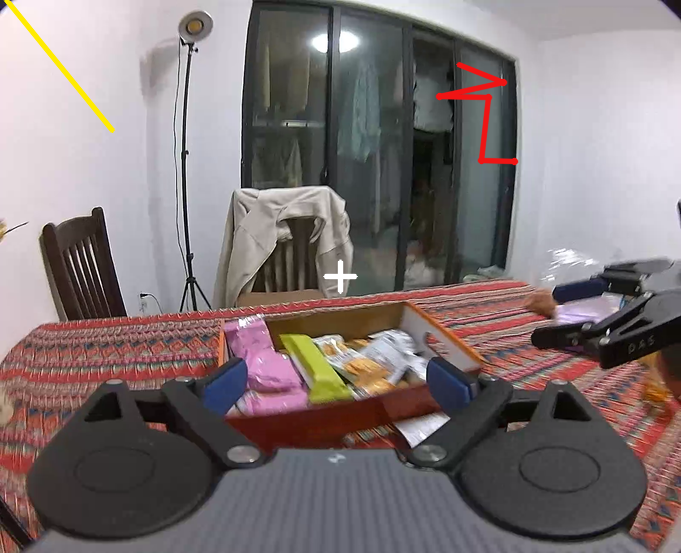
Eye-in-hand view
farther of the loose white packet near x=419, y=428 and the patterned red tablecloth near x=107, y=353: The patterned red tablecloth
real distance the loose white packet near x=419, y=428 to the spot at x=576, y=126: 300 cm
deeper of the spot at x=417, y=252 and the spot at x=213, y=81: The spot at x=417, y=252
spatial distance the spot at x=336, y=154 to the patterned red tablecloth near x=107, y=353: 192 cm
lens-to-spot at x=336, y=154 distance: 204 cm
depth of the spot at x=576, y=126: 194 cm
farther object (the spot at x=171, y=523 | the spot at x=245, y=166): The spot at x=245, y=166
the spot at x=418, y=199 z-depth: 255 cm
